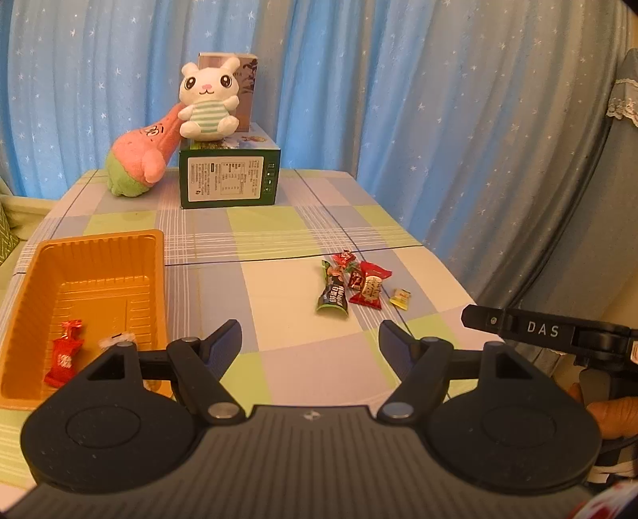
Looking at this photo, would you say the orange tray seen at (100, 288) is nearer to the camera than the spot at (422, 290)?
yes
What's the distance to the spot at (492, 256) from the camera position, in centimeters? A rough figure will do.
The spot at (492, 256) sits about 111 centimeters away.
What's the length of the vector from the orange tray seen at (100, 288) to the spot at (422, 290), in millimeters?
approx 536 millimeters
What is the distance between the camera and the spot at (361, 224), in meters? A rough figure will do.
About 0.65 meters from the camera.
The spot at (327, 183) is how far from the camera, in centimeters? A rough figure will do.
Approximately 81 centimeters.
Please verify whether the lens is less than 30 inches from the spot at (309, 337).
yes
